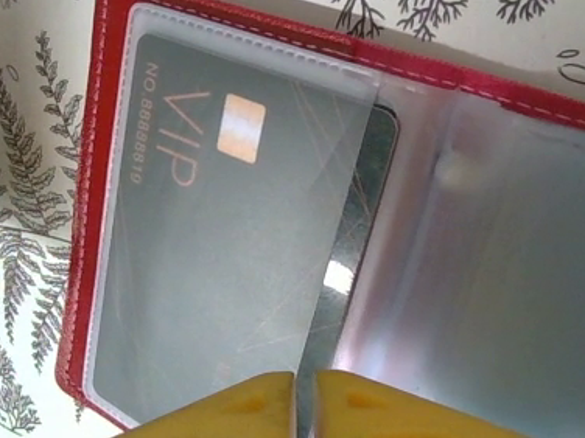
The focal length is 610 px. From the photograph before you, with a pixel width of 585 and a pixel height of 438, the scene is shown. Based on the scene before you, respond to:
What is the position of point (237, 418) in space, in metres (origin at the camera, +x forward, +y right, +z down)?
(0.077, -0.007, 0.024)

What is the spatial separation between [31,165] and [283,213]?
0.078 m

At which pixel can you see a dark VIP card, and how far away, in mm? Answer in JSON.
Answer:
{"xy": [203, 238], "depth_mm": 125}

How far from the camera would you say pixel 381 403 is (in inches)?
3.17

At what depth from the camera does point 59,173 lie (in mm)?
150

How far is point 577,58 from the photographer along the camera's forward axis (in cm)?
8.7

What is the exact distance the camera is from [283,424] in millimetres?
75

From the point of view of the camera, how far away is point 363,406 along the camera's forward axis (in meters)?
0.081

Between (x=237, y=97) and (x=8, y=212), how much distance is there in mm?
86

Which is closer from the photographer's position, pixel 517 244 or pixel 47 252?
pixel 517 244

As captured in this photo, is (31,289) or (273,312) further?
(31,289)

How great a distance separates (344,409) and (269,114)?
55 mm

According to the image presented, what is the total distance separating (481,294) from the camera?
0.326 feet

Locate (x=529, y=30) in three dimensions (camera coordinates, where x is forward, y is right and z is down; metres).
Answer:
(0.089, 0.036, -0.029)

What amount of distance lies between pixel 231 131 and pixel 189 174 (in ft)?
0.047

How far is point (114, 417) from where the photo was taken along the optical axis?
15.7cm

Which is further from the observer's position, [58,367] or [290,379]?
[58,367]

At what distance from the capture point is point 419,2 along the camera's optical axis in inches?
3.79
